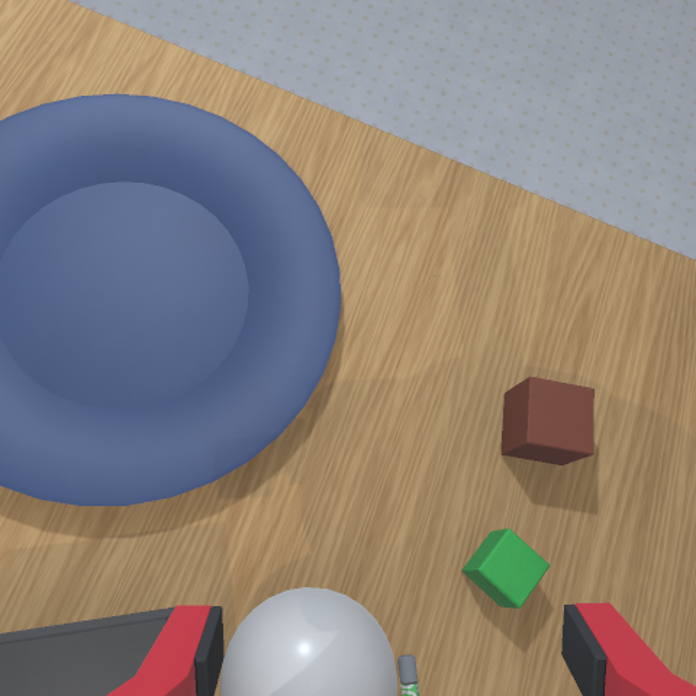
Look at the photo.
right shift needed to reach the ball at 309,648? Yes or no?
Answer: No
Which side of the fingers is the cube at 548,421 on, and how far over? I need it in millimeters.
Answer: 85 millimeters right
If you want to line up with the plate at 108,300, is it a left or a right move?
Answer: Left
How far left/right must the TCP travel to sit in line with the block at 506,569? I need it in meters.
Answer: 0.062 meters right
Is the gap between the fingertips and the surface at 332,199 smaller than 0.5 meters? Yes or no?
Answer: Yes
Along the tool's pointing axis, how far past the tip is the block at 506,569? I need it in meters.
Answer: 0.149 meters
